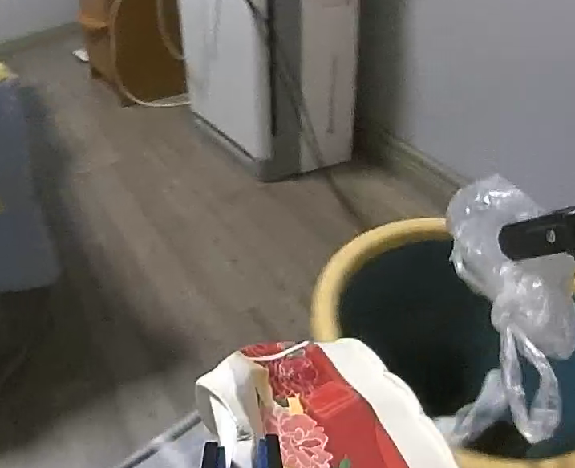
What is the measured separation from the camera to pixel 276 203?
3.142ft

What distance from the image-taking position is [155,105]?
142.0 centimetres

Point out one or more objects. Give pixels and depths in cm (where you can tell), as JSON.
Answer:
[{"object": "bag", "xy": [517, 286], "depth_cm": 23.0}, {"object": "white appliance", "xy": [285, 46], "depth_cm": 87.4}, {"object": "yellow-rimmed teal trash bin", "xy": [413, 319], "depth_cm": 46.9}, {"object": "red floral paper cup", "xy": [341, 439]}]

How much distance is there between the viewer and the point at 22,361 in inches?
24.29

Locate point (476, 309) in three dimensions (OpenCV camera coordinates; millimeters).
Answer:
(190, 68, 465)

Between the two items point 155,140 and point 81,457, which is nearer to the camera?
point 81,457

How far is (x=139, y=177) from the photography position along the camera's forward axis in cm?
104.8

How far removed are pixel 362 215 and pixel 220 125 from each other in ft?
1.331

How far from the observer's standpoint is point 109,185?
1.027m

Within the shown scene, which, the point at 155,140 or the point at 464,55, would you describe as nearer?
the point at 464,55

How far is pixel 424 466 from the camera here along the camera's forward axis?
12.7 centimetres

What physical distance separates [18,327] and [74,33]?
258.7 centimetres

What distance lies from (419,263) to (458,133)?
538 mm

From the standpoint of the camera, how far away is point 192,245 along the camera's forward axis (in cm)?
84.4

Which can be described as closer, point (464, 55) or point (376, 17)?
point (464, 55)

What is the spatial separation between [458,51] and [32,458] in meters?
0.919

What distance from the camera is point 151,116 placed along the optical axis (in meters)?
1.348

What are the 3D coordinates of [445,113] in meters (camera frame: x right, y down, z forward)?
(0.302, -0.239, 0.900)
